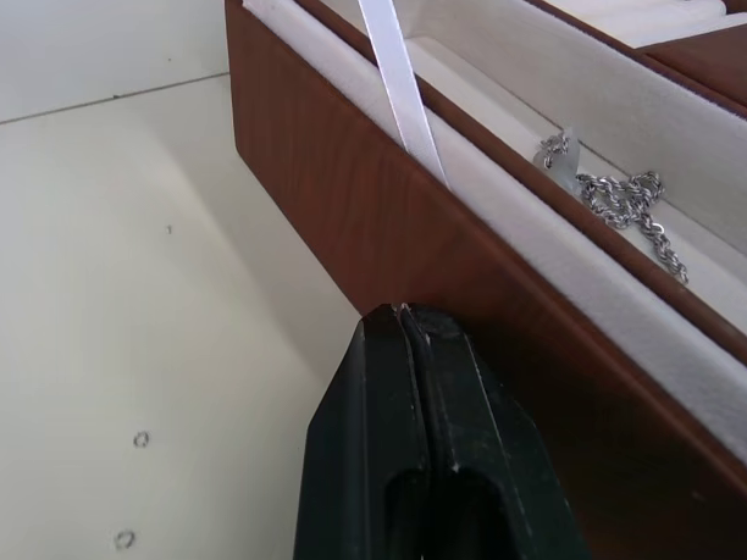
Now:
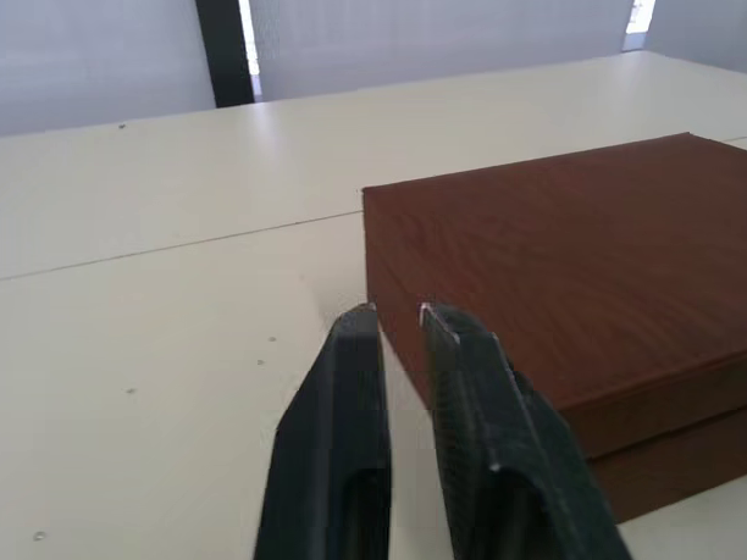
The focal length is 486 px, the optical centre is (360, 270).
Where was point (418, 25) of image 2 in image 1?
out of view
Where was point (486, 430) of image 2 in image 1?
on the gripper
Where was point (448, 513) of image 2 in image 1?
on the gripper
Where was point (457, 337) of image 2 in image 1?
on the gripper
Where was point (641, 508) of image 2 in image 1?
out of view
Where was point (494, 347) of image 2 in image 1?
on the gripper
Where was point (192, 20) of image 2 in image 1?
out of view
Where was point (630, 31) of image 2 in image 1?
out of view
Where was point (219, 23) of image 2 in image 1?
out of view
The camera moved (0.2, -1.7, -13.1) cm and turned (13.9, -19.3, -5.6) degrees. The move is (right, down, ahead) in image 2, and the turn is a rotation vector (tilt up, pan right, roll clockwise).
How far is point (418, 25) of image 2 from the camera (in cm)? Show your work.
Same point in image 1: out of view, so can't triangulate
Estimated depth: about 74.4 cm
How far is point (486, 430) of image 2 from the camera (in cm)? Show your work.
Same point in image 1: it moves with the camera, so can't triangulate
Estimated depth: about 6.2 cm
